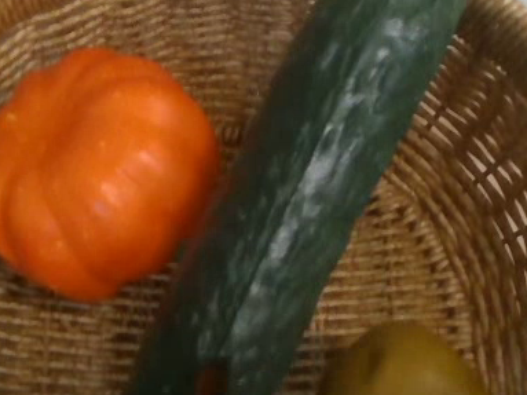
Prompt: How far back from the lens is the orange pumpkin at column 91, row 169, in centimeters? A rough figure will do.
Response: 24 centimeters

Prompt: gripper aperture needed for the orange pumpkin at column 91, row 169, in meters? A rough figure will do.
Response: 0.08 meters

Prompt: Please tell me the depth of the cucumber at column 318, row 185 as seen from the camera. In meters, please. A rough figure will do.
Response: 0.21 meters

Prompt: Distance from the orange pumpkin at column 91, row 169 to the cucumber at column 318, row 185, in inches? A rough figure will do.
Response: 3 inches

